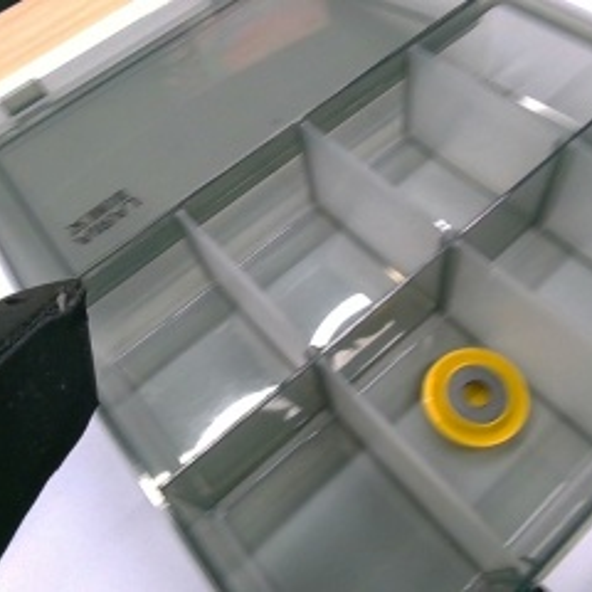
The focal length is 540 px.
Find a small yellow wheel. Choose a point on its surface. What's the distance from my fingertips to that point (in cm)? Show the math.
Where the fingertips would meet: pixel (363, 305), depth ≈ 11.2 cm
Small yellow wheel: pixel (474, 388), depth ≈ 15.9 cm
Ahead = object depth − fingertip depth = 15.9 − 11.2 = 4.7 cm
Right of the fingertips ≈ 3.7 cm
Down from the fingertips ≈ 2.6 cm
Total distance = √(ahead² + right² + down²) = √(4.7² + 3.7² + 2.6²) = 6.5 cm
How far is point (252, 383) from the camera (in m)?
0.173
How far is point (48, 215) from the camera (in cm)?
21.9
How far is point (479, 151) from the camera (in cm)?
18.8
